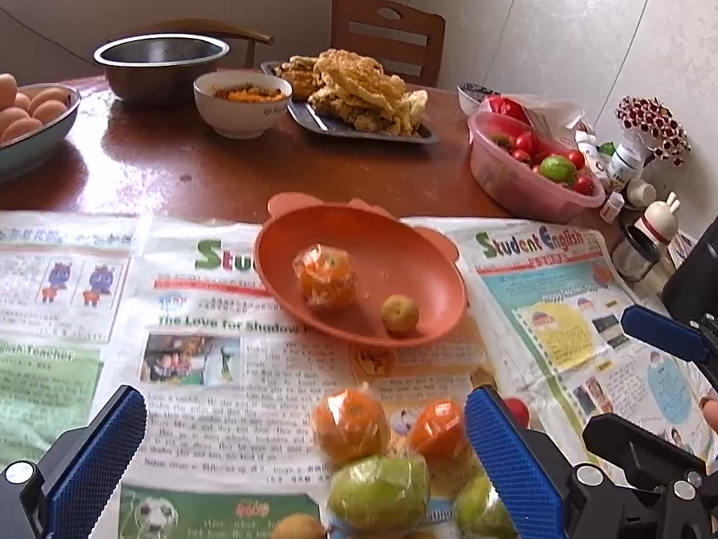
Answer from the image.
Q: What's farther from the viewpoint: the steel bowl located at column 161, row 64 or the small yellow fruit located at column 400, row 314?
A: the steel bowl
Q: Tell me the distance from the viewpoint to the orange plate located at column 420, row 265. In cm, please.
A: approx. 31.2 cm
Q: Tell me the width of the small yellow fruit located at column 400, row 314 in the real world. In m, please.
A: approx. 0.027 m
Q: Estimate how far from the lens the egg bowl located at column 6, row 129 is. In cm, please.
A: approx. 29.4 cm
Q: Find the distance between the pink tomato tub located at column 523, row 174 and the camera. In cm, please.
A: approx. 37.2 cm
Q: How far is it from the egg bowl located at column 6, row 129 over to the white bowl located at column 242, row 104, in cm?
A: approx. 25.1 cm
